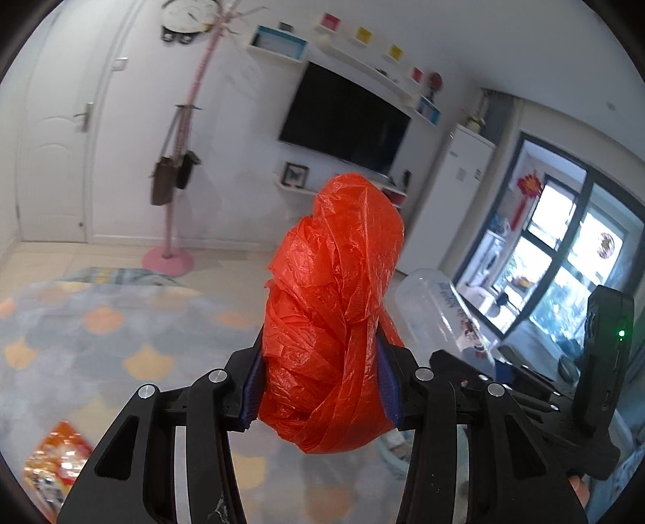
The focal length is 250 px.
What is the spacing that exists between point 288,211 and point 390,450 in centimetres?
181.2

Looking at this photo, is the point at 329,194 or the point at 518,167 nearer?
the point at 329,194

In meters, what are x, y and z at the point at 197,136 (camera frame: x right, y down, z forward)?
(-0.787, -0.826, 1.260)

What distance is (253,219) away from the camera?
1.79 meters

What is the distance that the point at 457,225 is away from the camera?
2.15 meters

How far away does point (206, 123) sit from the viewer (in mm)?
1237

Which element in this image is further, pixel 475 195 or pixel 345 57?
pixel 475 195

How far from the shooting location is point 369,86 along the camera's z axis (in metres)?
1.52

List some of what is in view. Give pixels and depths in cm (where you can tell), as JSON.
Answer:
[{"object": "orange snack packet", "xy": [56, 464]}, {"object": "scallop-patterned cloth", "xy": [100, 335]}, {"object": "crumpled red plastic bag", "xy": [334, 315], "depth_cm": 10.3}]

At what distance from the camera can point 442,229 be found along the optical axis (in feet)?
7.28

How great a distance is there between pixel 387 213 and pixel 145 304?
1.030 feet

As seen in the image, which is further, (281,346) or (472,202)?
(472,202)

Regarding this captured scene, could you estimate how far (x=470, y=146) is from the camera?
1.82m

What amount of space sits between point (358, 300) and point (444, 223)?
2.44 m

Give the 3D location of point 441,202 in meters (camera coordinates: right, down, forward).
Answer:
(1.141, -0.617, 2.125)

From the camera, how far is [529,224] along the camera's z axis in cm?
273.4

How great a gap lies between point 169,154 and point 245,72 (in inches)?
27.42

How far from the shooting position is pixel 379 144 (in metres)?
1.82
